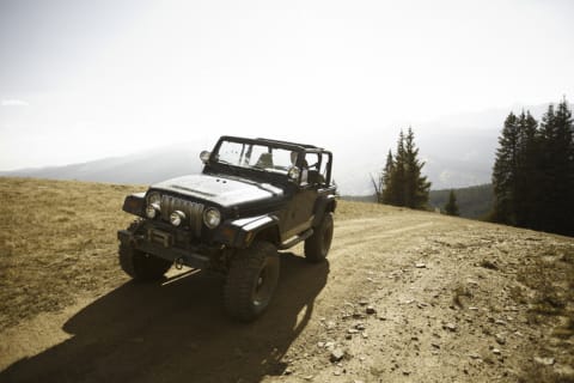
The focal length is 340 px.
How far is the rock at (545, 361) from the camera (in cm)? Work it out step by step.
Edges: (534, 360), (554, 361)
Real size ≈ 23.7 cm
Size in pixels = sqrt((554 - 534)^2 + (361 - 360)^2) = 20 px
Distance from the camera = focal length * real size / size in pixels = 340 * 23.7 / 20 = 402.9 cm
